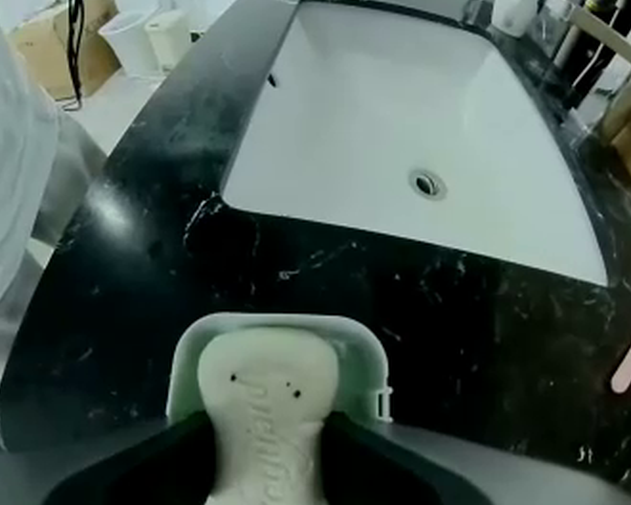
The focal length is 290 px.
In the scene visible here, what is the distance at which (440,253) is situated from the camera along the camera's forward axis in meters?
0.158

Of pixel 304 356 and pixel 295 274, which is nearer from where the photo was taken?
pixel 304 356

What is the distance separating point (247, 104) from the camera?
0.675 ft

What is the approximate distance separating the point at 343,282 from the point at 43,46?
2675mm

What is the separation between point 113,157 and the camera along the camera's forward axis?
167 millimetres

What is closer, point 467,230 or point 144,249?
point 144,249

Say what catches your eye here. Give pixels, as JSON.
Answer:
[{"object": "pale green dish", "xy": [195, 354]}]

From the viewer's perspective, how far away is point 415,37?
35.1cm

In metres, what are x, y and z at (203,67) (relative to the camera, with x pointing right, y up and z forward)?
(-0.097, 0.173, 0.231)

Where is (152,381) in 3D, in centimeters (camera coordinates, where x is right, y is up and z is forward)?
(-7.2, -5.8, 10.8)

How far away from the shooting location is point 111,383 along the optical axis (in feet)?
0.342

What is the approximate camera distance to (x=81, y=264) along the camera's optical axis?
128 mm

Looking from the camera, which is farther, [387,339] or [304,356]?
[387,339]

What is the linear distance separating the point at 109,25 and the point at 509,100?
266.6 cm

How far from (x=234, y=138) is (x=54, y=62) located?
8.447 ft

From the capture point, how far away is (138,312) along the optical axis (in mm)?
122

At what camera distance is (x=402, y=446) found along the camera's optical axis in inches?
2.84

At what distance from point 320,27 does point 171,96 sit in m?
0.237
